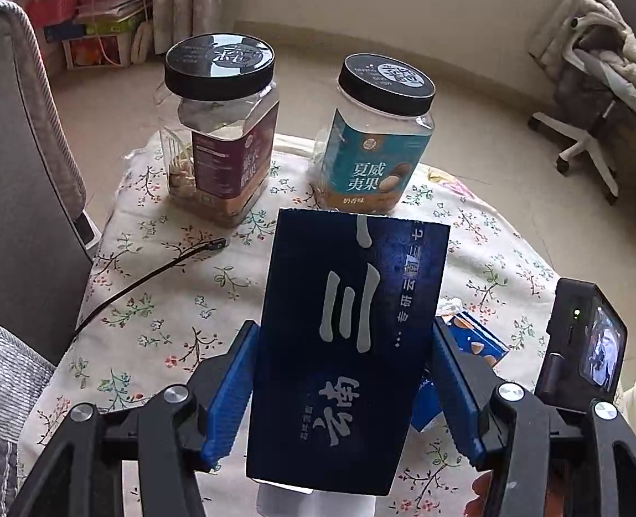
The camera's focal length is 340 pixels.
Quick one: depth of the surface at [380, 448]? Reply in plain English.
The z-distance from the camera to the surface at [380, 448] is 11.1 cm.
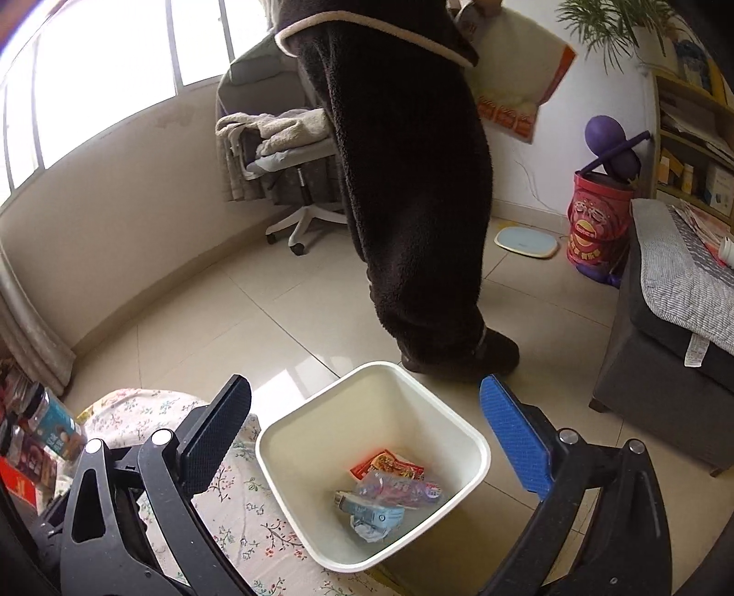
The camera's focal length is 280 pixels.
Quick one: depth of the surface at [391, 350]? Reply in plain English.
The z-distance from the camera to the surface at [391, 350] is 76.6 cm.
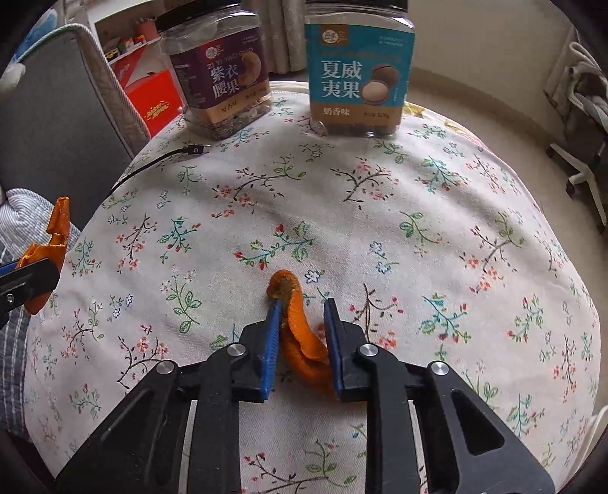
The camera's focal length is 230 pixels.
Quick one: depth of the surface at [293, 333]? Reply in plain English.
The z-distance from the camera to the surface at [293, 333] is 11.1 cm.
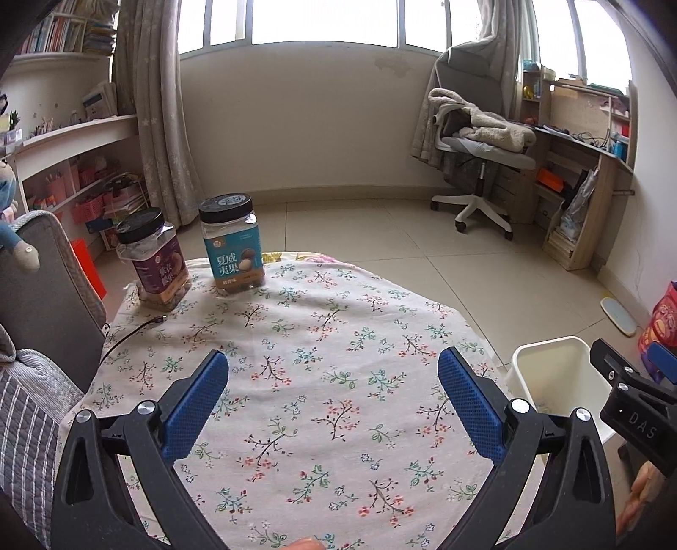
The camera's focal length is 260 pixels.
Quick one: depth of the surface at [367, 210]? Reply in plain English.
The z-distance from the camera to the surface at [367, 210] is 150.8 cm.
